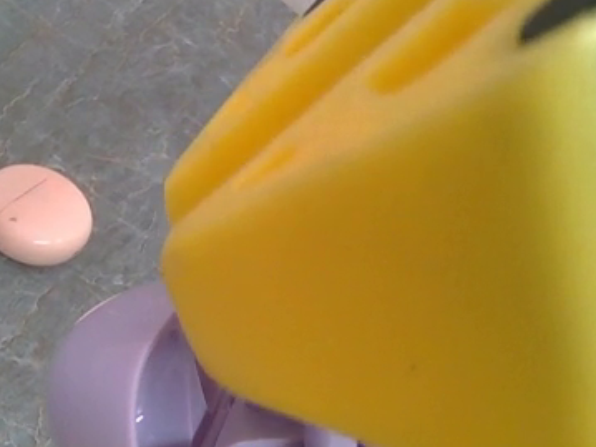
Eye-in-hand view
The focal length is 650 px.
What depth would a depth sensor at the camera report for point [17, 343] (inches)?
10.2 inches

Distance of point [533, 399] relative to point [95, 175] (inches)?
12.9 inches

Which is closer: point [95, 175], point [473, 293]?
point [473, 293]

